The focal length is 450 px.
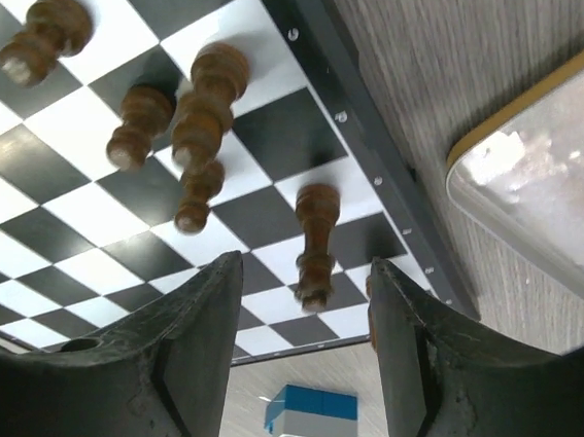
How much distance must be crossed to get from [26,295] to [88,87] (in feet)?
0.514

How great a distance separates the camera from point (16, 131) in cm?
16.0

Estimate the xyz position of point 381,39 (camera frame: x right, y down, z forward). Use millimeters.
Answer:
(29, -57, 140)

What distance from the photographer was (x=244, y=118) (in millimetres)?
148

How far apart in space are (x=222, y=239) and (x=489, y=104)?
0.395ft

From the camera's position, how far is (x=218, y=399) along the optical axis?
0.384ft

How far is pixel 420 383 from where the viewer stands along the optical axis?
0.251 feet

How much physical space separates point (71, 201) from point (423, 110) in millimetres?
145

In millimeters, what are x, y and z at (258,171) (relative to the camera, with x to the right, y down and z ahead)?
(-12, -17, 166)

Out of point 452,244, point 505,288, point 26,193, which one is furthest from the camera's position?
point 505,288

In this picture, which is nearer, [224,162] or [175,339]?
[175,339]

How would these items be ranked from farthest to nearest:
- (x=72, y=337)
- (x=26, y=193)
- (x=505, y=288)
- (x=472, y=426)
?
(x=72, y=337), (x=505, y=288), (x=26, y=193), (x=472, y=426)

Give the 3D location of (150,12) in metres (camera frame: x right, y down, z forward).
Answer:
(-0.039, -0.057, 0.124)

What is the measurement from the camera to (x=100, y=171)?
0.565 feet

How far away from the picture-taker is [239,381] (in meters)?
0.372

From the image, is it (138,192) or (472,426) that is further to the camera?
(138,192)

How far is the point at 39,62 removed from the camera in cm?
11.3

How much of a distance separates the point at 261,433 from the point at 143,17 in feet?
1.502

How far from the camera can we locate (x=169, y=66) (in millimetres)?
136

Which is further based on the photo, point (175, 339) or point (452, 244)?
point (452, 244)

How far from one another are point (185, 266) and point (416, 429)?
15.7 cm

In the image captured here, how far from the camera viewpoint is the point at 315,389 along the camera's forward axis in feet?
1.219
